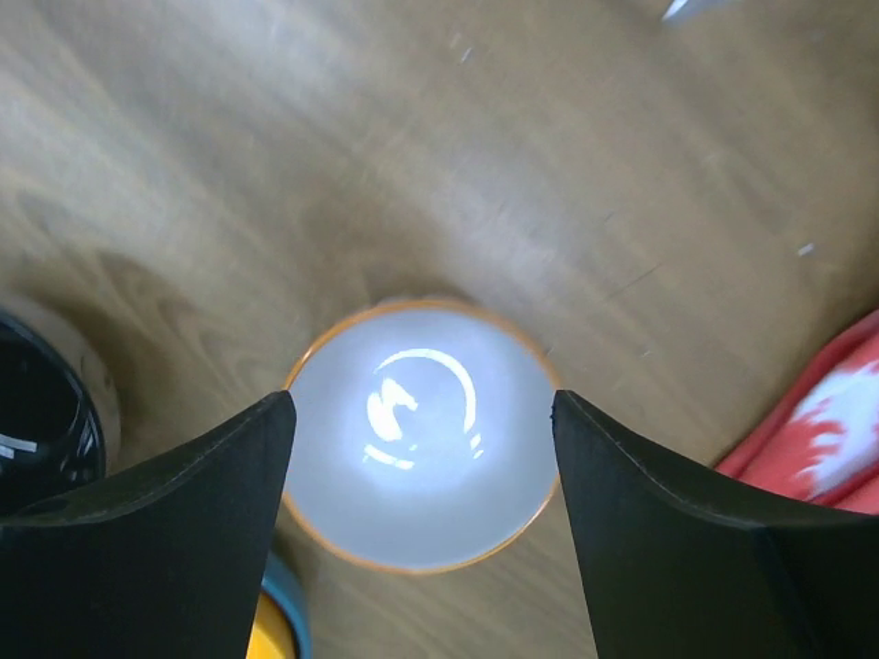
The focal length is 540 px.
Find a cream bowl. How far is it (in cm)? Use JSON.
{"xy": [419, 440], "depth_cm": 24.8}
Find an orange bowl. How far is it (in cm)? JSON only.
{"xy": [268, 639], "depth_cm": 20.7}
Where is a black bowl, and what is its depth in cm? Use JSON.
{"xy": [41, 412], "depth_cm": 22.2}
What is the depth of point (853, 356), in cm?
24.5
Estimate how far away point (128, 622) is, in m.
0.072
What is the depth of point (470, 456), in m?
0.246
